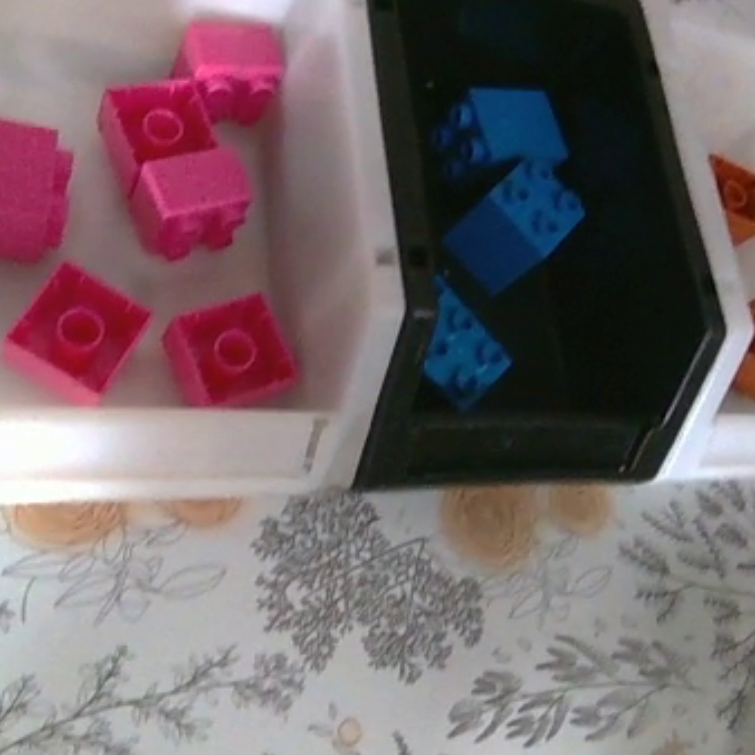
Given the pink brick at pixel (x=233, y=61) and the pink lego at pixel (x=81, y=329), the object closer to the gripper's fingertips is the pink lego.
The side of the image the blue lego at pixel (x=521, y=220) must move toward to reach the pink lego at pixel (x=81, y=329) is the left.
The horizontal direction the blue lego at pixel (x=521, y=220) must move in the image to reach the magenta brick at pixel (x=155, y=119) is left.
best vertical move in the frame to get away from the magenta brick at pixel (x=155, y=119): down
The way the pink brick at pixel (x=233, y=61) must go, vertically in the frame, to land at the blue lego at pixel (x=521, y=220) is down.
